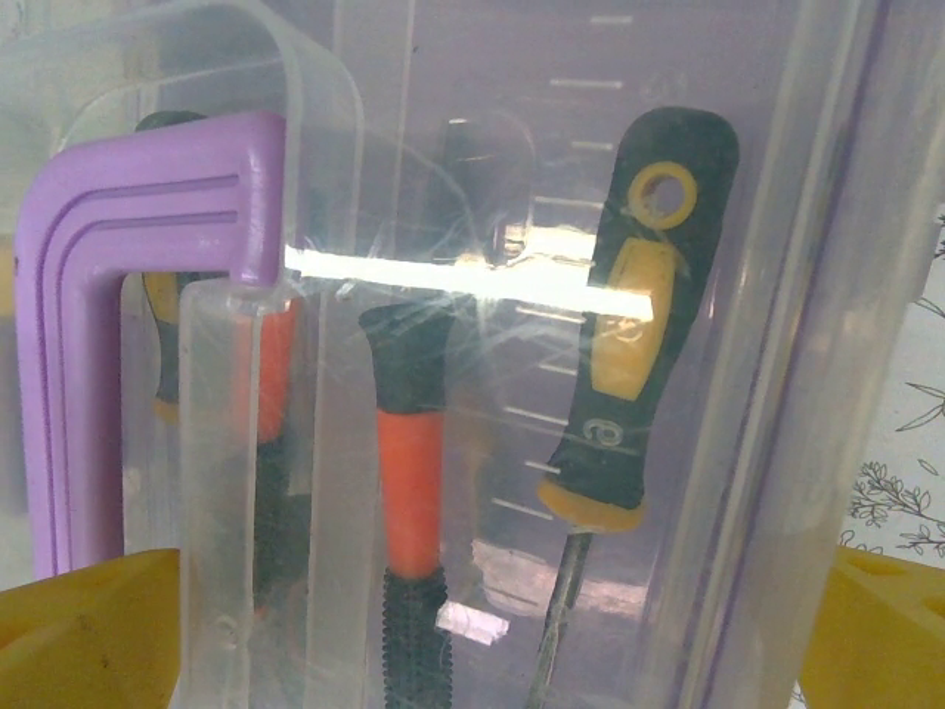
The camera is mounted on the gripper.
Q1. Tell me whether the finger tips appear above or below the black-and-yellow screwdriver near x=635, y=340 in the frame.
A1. Below.

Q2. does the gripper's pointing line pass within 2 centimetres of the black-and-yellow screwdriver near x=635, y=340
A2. No.

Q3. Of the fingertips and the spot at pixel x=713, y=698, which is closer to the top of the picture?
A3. The fingertips.

